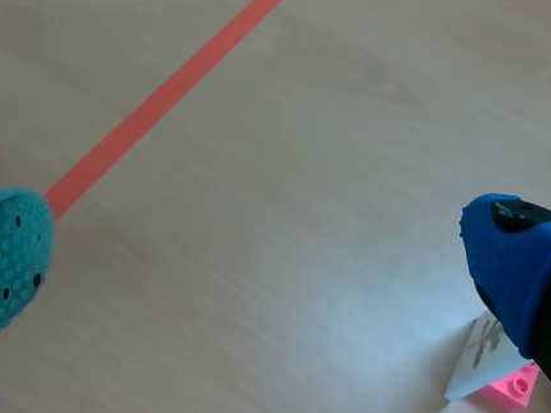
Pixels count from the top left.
> depth of the point at x=250, y=22
Answer in mm.
In camera coordinates, the point at x=250, y=22 has a depth of 425 mm.
> need distance the point at x=425, y=192 to the point at x=25, y=396
Answer in mm.
The segment joining the point at x=425, y=192 and the point at x=25, y=396 has a length of 274 mm.
> Guess how far the point at x=25, y=396 is from the lens. Answer in mm.
The camera depth at the point at x=25, y=396 is 272 mm.
> Depth-wise, the point at x=162, y=302 or the point at x=364, y=40: which comes first?
Of the point at x=162, y=302 and the point at x=364, y=40, the shallower in depth is the point at x=162, y=302.
> If I'm looking through this camera, how far away is the point at x=170, y=362 (mm)?
The point at x=170, y=362 is at a depth of 285 mm.
> Could you estimate how far the point at x=425, y=192 is from the camera (mm)?
From the viewpoint of this photo, the point at x=425, y=192 is 352 mm away.
> What is the distance between the camera and the point at x=415, y=185 (mm)?
Measured from the camera, the point at x=415, y=185 is 354 mm away.
